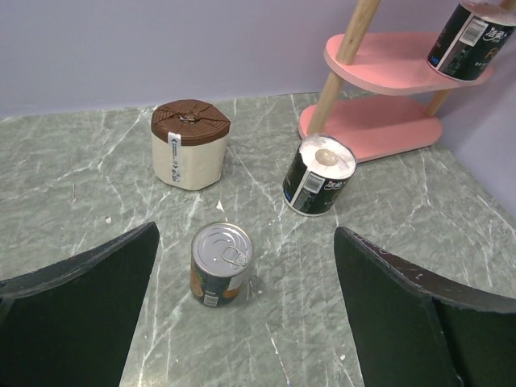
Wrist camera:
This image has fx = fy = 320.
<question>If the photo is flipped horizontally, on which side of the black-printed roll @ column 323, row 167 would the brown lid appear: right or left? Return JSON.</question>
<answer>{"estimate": "right"}</answer>
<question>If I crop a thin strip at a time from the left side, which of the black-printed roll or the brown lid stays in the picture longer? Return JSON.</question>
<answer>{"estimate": "the black-printed roll"}</answer>
